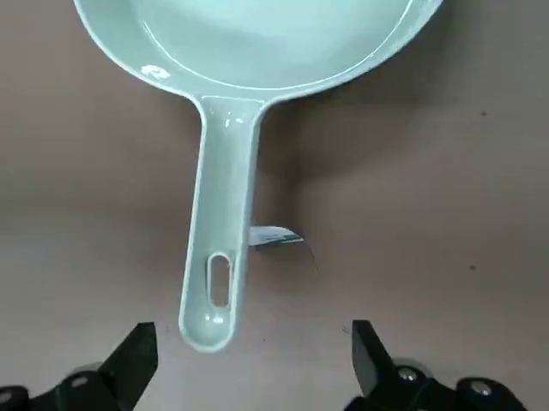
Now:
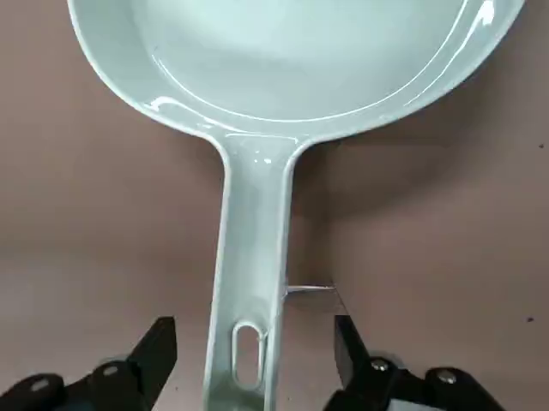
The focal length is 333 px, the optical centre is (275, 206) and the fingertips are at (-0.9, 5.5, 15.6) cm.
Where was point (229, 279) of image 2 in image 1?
[205, 220]
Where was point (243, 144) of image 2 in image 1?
[218, 104]
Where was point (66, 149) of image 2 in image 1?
[65, 110]
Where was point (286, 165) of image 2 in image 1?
[252, 120]
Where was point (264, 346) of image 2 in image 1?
[232, 271]
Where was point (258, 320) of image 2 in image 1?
[228, 251]
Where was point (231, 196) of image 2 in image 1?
[206, 148]
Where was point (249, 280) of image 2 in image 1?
[222, 222]
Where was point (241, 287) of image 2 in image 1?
[215, 228]
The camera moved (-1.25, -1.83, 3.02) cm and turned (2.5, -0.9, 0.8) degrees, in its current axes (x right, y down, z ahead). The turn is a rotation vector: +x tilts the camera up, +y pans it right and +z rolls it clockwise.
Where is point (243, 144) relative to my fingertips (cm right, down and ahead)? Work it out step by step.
In image 1: (218, 104)
Lens distortion: small
Corrected for the turn = (218, 104) rotated by (-2.5, 0.9, -0.8) degrees = (223, 121)
Disparity in y = 121 - 144 = -23 px
Pixels from centre = 121 - 206 = -85 px
Depth = (focal length * move down - pixels from centre * move ahead) / disparity = (333 * (-1.83) - (-85) * 3.02) / (-23) = (-609.39 - (-256.7)) / (-23) = -352.69 / (-23) = 15.3 cm
Right of the camera = (x - centre x) * depth / focal length = (243 - 275) * 15.3 / 333 = -1.5 cm
Down from the camera = (y - centre y) * depth / focal length = (144 - 206) * 15.3 / 333 = -2.8 cm
From the fingertips = (right, down, depth) - fingertips = (-1.5, -2.8, 15.3) - (-0.9, 5.5, 15.6) = (-0.6, -8.3, -0.3) cm
Between the fingers? no
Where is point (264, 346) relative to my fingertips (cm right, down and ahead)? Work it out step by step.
In image 1: (232, 271)
Lens distortion: small
Corrected for the turn = (232, 271) rotated by (-2.5, 0.9, -0.8) degrees = (238, 287)
Disparity in y = 287 - 346 = -59 px
Pixels from centre = 287 - 206 = 81 px
Depth = (focal length * move down - pixels from centre * move ahead) / disparity = (333 * (-1.83) - 81 * 3.02) / (-59) = (-609.39 - 244.62) / (-59) = -854.01 / (-59) = 14.5 cm
Right of the camera = (x - centre x) * depth / focal length = (264 - 275) * 14.5 / 333 = -0.5 cm
Down from the camera = (y - centre y) * depth / focal length = (346 - 206) * 14.5 / 333 = 6.1 cm
From the fingertips = (right, down, depth) - fingertips = (-0.5, 6.1, 14.5) - (-0.9, 5.5, 15.6) = (0.4, 0.6, -1.1) cm
Between the fingers? yes
